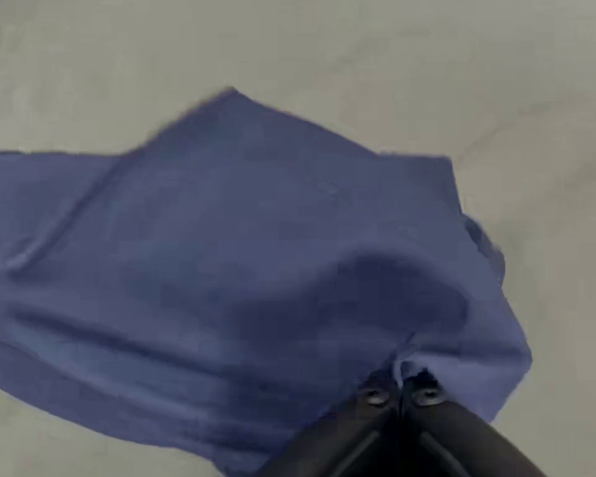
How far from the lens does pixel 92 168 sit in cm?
19.6

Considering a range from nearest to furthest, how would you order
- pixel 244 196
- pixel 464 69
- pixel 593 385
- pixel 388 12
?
pixel 593 385, pixel 244 196, pixel 464 69, pixel 388 12

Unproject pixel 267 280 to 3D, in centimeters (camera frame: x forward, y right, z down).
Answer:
(13.7, -1.2, 1.6)

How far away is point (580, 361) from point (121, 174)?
0.802ft

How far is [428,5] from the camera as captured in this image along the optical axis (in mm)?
230

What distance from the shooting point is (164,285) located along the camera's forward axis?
14.5 cm

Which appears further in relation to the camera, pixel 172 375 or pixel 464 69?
pixel 464 69

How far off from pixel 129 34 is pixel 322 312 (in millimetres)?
310

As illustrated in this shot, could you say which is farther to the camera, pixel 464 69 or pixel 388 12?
pixel 388 12

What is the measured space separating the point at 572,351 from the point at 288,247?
4.99 inches

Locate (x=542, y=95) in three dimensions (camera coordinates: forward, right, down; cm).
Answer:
(17.1, 14.7, -9.1)

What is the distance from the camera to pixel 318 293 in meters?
0.132

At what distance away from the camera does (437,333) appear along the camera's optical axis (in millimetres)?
114

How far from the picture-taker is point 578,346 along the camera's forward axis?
11.0 centimetres

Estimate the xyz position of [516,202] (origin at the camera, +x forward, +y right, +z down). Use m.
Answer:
(0.144, 0.102, -0.017)

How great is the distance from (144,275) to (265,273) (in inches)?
2.20

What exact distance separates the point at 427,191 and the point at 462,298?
5.3 centimetres

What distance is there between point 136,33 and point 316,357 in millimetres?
316

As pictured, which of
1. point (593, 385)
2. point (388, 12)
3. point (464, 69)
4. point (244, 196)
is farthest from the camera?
point (388, 12)

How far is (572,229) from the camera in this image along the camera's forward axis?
13.2 centimetres

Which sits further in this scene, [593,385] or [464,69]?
[464,69]

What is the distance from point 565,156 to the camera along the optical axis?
0.149m

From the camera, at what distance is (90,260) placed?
0.160 meters
